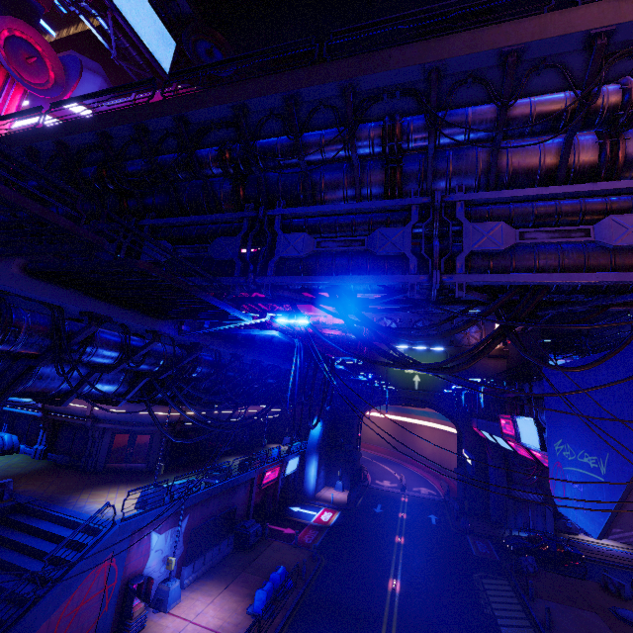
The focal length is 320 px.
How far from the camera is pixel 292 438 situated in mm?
41594

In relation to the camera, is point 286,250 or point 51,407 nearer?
point 286,250

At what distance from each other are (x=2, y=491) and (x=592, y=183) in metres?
26.4

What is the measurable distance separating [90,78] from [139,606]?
143ft

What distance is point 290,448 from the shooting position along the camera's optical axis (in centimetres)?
3522

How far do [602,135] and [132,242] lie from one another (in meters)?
14.4

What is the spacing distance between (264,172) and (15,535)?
1912cm

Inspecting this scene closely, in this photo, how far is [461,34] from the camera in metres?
6.96

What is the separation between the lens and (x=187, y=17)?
105ft

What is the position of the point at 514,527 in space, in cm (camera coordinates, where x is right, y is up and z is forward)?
(1993, -2122, 3181)

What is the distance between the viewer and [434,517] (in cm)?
3334

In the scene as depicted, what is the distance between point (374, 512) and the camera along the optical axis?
3288 centimetres

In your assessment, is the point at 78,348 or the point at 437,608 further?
the point at 437,608

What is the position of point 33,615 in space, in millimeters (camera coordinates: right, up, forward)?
(-9625, -10162, 10750)

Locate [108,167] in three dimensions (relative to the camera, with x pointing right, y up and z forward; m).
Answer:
(-6.93, 4.95, 10.53)

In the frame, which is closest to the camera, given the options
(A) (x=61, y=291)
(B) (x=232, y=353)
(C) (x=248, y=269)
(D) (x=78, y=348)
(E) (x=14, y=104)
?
(A) (x=61, y=291)

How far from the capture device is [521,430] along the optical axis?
1816 centimetres

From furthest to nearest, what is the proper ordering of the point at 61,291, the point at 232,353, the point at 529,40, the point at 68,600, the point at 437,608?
the point at 437,608 > the point at 68,600 > the point at 232,353 > the point at 529,40 > the point at 61,291

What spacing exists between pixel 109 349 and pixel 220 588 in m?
18.0

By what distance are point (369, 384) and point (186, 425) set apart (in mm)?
15524

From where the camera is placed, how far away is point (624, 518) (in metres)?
9.93

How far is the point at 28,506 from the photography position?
51.0ft

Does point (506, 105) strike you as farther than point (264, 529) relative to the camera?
No
